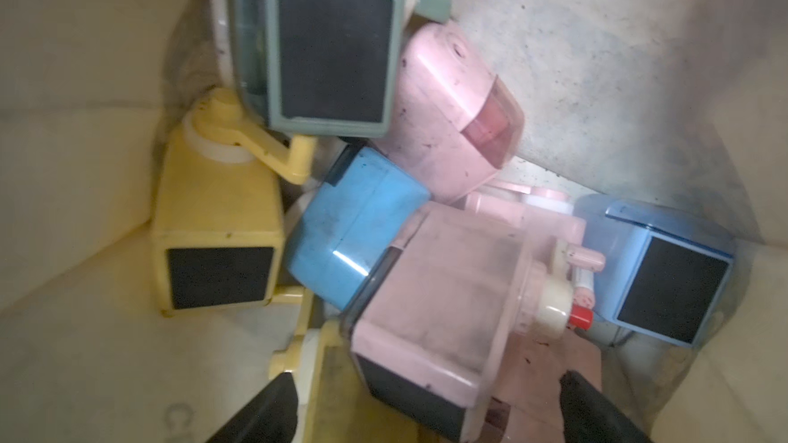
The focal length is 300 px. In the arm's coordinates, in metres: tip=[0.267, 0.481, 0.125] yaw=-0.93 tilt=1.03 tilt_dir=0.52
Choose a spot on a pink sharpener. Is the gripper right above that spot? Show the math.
Pink sharpener: pixel (431, 323)
Where the gripper would land: (427, 390)
Error right in the picture ≈ 0.001 m
Error up in the picture ≈ 0.018 m
Picture right, in the arm's axes = (cos(yaw), sin(yaw)) = (cos(-0.93), sin(-0.93)) = (0.598, -0.802)
Picture up, in the arm's axes = (-sin(yaw), cos(yaw)) = (0.802, 0.598)
Move = error right × picture right + error up × picture up = 0.001 × (0.598, -0.802) + 0.018 × (0.802, 0.598) = (0.015, 0.010) m
New position = tip + move = (0.267, 0.481) + (0.015, 0.010) = (0.282, 0.491) m
Length of the move = √(0.015² + 0.010²) = 0.018 m
Lined up (within 0.02 m)? 0.018 < 0.02, so yes
